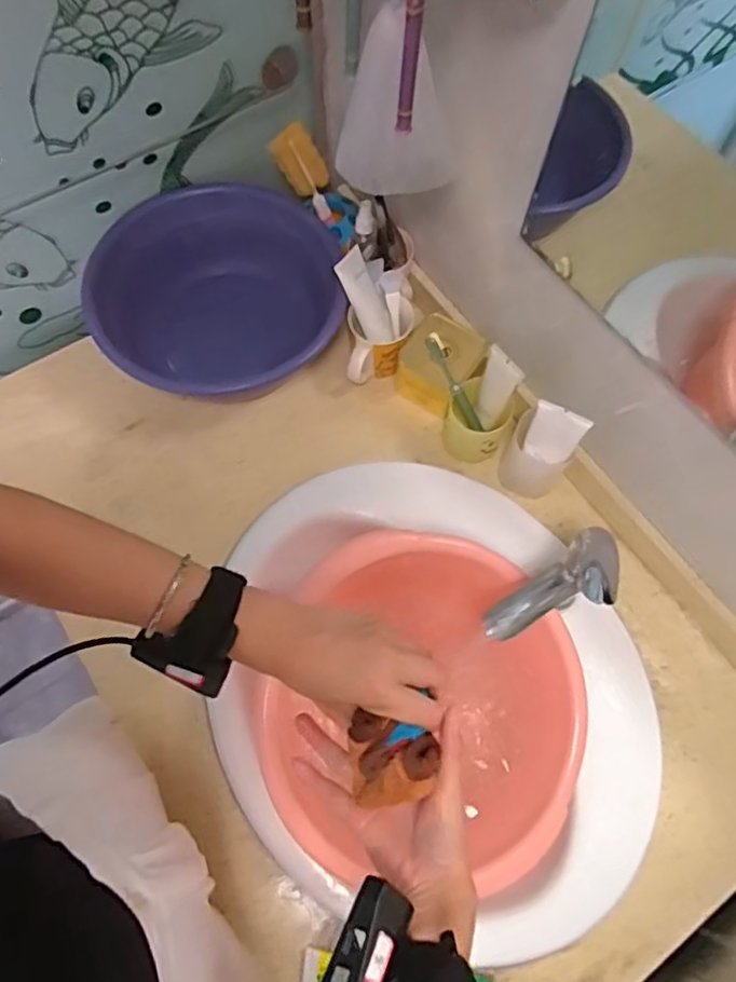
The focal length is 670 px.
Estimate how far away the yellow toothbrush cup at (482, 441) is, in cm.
83.1
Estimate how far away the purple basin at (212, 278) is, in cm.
89.3
